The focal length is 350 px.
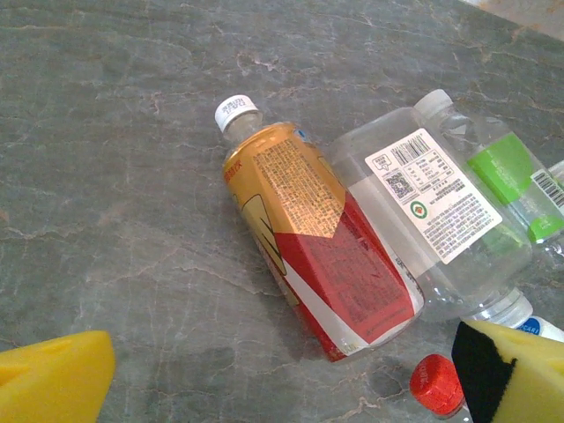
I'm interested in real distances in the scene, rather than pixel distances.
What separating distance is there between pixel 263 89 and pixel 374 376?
245mm

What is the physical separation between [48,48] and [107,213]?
0.163 m

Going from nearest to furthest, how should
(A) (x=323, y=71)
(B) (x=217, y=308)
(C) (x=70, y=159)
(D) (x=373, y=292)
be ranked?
(D) (x=373, y=292) → (B) (x=217, y=308) → (C) (x=70, y=159) → (A) (x=323, y=71)

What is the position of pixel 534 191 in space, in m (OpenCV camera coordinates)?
(0.178, -0.014, 0.238)

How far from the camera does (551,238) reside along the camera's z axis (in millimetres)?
231

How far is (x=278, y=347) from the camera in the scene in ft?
0.737

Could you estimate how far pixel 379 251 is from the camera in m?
0.191

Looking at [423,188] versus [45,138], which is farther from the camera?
[45,138]

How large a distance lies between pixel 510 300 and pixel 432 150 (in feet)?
0.361

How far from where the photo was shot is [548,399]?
6.1 centimetres

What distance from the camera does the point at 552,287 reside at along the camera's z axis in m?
0.278

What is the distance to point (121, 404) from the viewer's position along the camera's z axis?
0.650 ft

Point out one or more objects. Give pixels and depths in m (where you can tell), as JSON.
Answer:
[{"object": "clear white-labelled bottle", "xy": [432, 211]}, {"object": "amber red-labelled bottle", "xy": [322, 247], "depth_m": 0.189}, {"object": "red cap", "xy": [436, 385], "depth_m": 0.190}]

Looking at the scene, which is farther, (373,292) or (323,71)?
(323,71)

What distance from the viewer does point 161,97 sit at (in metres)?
0.287

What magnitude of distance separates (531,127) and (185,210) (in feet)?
1.150

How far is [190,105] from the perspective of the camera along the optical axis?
0.289 m

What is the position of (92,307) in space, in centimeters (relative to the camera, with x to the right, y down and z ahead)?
(-11.6, 6.0, 21.5)
